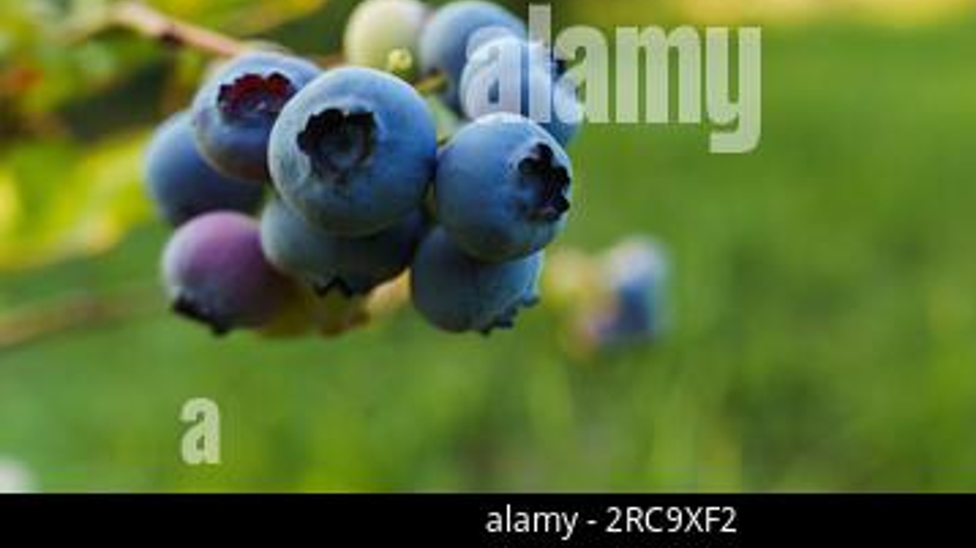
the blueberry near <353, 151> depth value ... 178 millimeters
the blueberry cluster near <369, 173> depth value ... 180 millimeters
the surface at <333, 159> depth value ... 179 millimeters
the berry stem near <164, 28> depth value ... 209 millimeters
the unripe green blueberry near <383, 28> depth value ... 206 millimeters
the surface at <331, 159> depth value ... 180 millimeters
